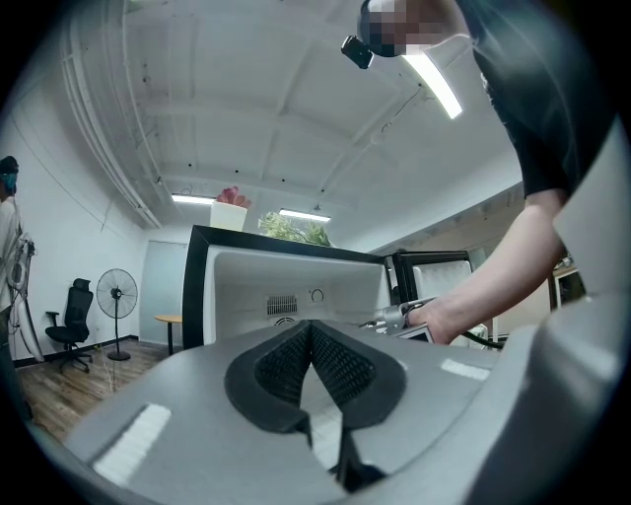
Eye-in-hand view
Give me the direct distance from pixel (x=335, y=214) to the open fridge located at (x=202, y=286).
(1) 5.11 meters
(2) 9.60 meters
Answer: (1) 5.11 meters
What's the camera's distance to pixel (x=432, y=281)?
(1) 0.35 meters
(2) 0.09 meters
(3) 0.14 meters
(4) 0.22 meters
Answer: (1) 0.35 meters
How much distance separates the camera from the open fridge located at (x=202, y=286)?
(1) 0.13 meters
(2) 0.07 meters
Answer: (1) 0.13 meters
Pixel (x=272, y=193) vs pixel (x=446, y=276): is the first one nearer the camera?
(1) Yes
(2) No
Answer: (2) No
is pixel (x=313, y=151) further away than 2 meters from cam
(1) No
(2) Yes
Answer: (2) Yes
